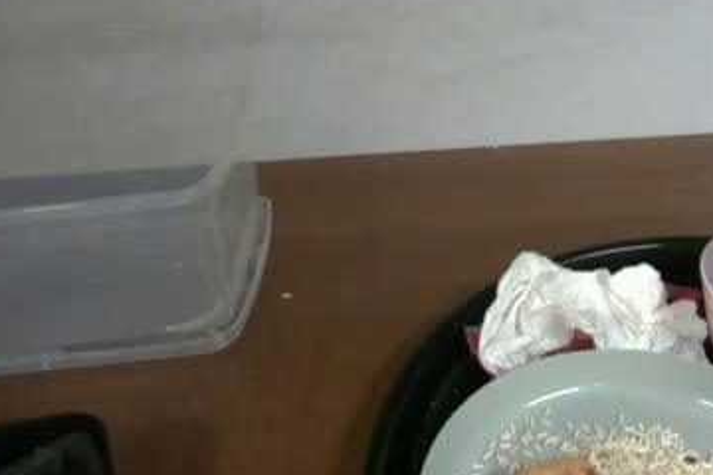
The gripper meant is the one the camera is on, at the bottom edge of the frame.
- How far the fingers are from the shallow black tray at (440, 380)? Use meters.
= 0.253
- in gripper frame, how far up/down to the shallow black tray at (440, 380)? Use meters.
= down: 0.148
